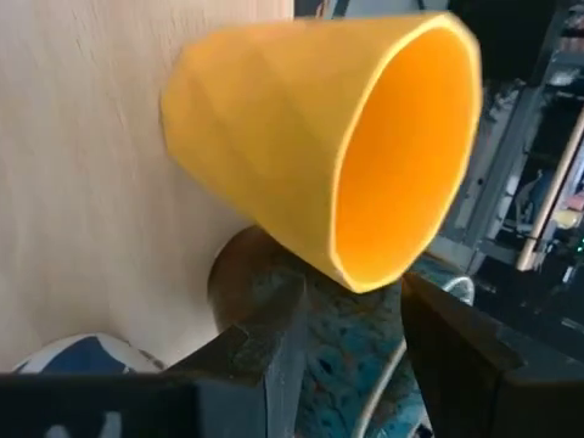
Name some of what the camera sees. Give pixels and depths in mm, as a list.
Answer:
- dark mug (342, 309): 154 mm
- orange mug (299, 135): 111 mm

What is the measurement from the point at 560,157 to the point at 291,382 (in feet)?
8.949

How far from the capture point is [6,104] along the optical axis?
127 millimetres

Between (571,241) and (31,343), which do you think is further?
(571,241)

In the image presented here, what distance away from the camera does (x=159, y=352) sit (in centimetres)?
21.3

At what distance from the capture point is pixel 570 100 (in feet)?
6.929

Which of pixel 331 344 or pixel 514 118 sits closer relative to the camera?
pixel 331 344

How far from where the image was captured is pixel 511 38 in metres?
1.936

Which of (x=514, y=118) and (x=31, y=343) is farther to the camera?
(x=514, y=118)

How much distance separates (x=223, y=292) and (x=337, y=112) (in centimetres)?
12.7

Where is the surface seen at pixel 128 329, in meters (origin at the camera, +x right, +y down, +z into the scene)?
(-0.077, 0.052, 0.192)

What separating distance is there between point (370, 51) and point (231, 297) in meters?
0.132

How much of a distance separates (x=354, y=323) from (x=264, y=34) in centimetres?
10.9

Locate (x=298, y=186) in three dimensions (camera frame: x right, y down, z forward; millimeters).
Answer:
(2, -9, 115)

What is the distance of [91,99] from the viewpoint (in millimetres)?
143

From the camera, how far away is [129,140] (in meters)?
0.158

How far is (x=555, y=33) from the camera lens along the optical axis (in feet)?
6.403

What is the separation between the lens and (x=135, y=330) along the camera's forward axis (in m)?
0.196
